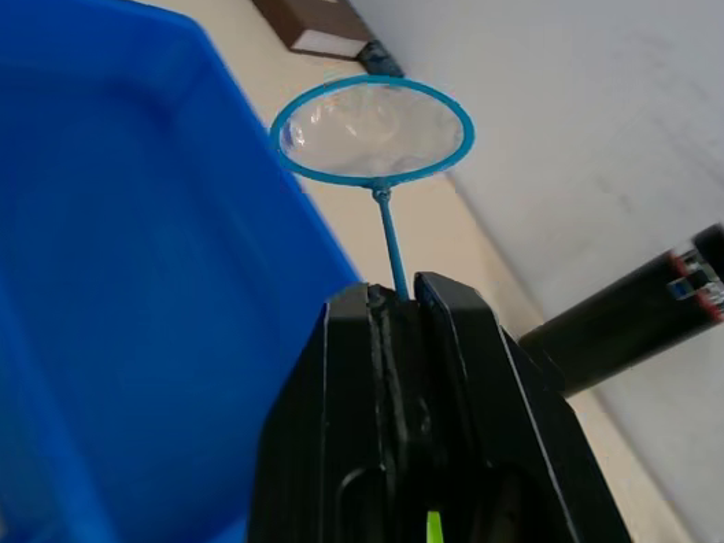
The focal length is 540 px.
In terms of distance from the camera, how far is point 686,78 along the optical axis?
52.5 centimetres

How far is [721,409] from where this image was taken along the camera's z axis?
0.554m

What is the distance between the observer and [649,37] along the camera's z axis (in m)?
0.534

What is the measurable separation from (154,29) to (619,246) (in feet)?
1.664

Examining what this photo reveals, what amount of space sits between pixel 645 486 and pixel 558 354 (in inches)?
8.52

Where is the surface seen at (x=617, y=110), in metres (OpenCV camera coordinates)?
(0.275, -0.173, 0.564)

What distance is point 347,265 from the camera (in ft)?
0.911

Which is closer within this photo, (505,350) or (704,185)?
(505,350)

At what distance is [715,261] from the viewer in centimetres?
41.8

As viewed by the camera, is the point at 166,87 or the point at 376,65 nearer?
the point at 166,87

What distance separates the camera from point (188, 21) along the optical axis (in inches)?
11.79

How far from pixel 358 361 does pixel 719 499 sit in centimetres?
67.9

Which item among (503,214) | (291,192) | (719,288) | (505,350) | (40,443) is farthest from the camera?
(503,214)

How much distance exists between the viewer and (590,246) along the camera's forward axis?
0.602m

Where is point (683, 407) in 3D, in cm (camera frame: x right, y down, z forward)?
(34.6, 14.7, 57.3)

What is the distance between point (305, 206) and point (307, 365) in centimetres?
22.5

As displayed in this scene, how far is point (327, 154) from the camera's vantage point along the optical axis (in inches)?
7.43
